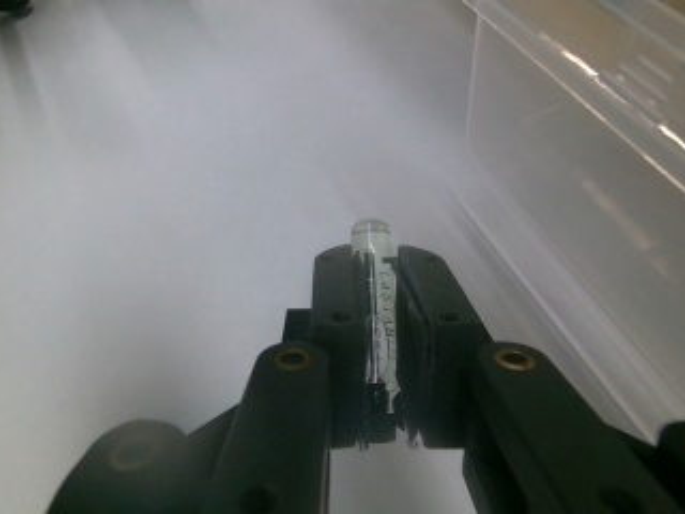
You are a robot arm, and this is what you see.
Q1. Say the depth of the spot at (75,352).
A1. About 0.171 m.

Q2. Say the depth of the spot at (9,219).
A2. About 0.207 m.

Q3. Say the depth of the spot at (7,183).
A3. About 0.218 m.

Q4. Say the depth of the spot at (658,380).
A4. About 0.143 m.

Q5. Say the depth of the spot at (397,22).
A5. About 0.242 m.

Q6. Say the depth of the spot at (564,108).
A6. About 0.199 m.

